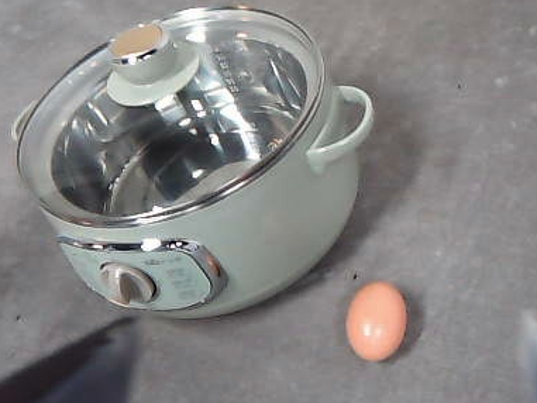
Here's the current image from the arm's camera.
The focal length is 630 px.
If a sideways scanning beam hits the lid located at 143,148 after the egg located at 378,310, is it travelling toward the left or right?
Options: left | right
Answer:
left
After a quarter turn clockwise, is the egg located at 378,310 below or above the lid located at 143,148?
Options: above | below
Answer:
below
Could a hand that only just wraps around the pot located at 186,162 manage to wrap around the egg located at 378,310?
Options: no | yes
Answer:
yes
